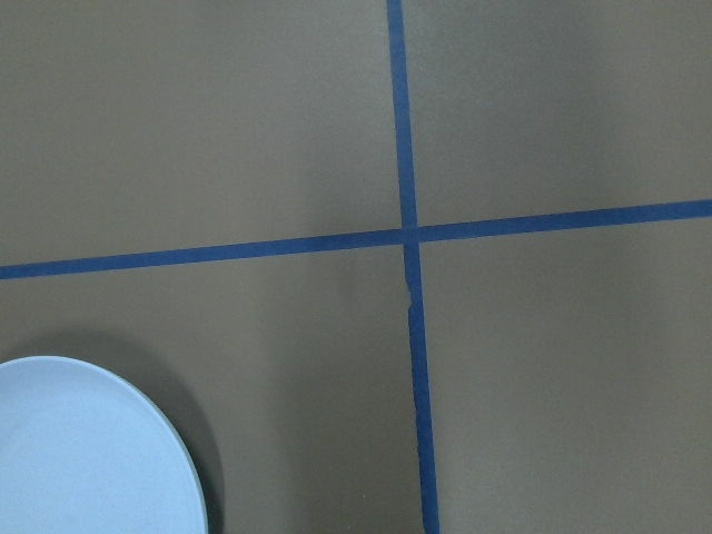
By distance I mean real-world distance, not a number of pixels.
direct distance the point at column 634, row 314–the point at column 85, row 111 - 397 millimeters
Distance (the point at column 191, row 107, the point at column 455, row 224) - 202 millimeters
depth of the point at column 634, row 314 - 303 millimeters
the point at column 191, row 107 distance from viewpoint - 363 millimeters
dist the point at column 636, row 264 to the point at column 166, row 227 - 305 millimeters
